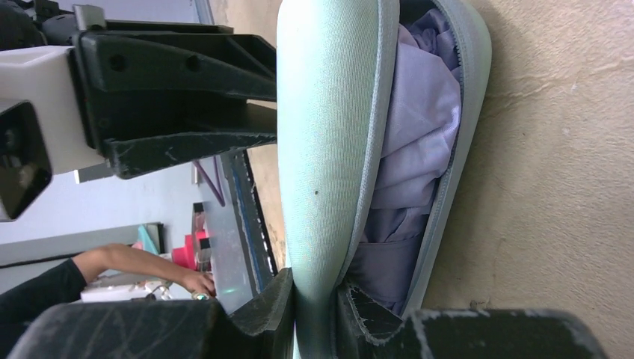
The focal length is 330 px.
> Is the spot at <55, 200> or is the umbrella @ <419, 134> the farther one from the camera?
That would be the spot at <55, 200>.
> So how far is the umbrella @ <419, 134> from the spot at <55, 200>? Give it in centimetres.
327.4 cm
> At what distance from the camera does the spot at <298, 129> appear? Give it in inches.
Depth: 3.7 in.
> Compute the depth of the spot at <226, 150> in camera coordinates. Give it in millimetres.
189 mm.
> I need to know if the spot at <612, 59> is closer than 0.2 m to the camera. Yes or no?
Yes
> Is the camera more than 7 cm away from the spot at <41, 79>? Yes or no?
Yes
